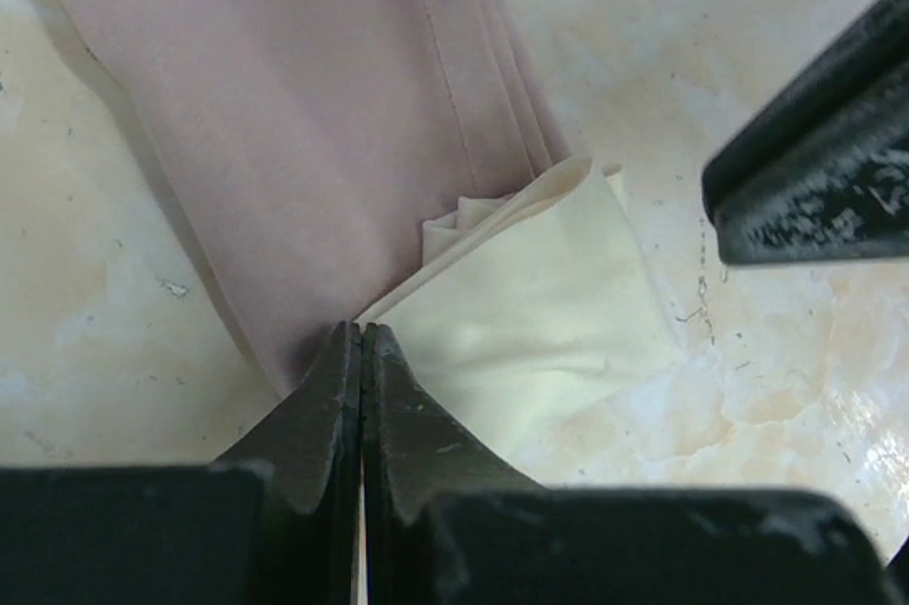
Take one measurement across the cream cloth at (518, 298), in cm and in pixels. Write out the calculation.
Actual size: about 5.2 cm
Endpoints: (462, 200), (581, 407)
Size in the image = sqrt((581 - 462)^2 + (407 - 200)^2) = 239 px
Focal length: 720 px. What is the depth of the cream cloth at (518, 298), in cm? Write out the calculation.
Depth = focal length * actual size / size in the image = 720 * 5.2 / 239 = 15.7 cm
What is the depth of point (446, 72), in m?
0.165
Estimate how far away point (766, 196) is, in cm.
9.4
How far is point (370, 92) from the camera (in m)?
0.160
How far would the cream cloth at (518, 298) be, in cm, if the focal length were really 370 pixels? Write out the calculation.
Depth = focal length * actual size / size in the image = 370 * 5.2 / 239 = 8.1 cm
